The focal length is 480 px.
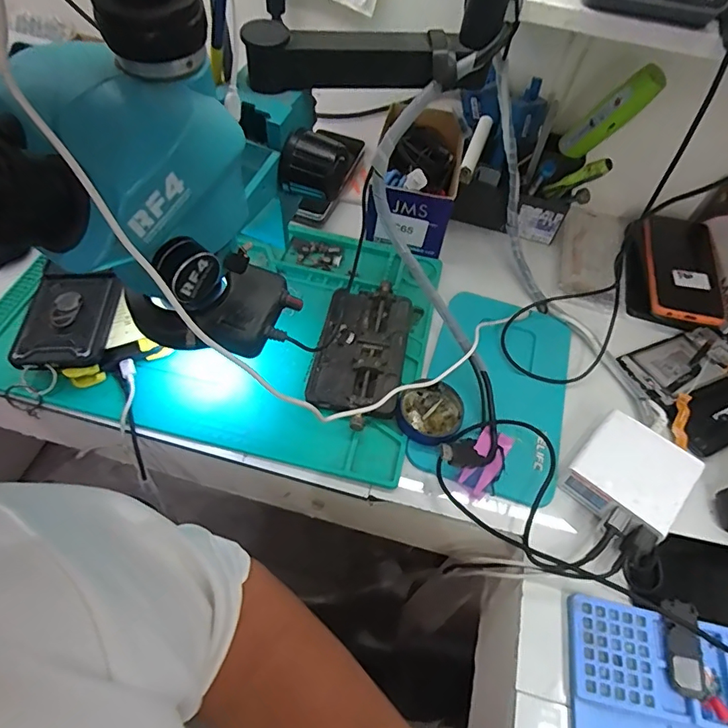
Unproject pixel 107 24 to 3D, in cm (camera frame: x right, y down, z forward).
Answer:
(-12.1, -16.0, 22.8)

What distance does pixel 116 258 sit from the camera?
240 mm

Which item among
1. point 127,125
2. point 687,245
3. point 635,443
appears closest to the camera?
point 127,125

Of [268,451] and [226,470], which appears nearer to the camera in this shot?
[268,451]

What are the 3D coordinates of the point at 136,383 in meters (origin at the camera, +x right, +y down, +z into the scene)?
(-0.218, 0.019, 0.466)

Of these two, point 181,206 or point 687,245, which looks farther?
point 687,245

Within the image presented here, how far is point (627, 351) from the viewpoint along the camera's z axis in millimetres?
543

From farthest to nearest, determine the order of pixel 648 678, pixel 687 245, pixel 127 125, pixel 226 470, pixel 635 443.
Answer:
pixel 687 245 → pixel 226 470 → pixel 635 443 → pixel 648 678 → pixel 127 125

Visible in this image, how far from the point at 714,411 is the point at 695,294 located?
138 mm

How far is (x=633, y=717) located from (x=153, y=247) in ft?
1.456

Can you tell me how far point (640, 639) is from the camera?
370mm

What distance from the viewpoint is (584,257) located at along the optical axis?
24.21 inches

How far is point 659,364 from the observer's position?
20.66 inches

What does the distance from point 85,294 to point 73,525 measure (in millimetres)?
339

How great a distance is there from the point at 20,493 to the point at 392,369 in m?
0.331

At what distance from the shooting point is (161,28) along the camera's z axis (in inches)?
9.09

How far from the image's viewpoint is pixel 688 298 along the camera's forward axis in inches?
21.56

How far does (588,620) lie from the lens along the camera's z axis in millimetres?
374

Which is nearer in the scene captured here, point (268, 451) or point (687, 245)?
point (268, 451)

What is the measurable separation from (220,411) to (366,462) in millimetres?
145

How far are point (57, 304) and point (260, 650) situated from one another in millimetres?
368

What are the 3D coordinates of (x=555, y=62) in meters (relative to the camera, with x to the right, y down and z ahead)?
(0.214, -0.337, 0.542)

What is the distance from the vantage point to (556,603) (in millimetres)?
389
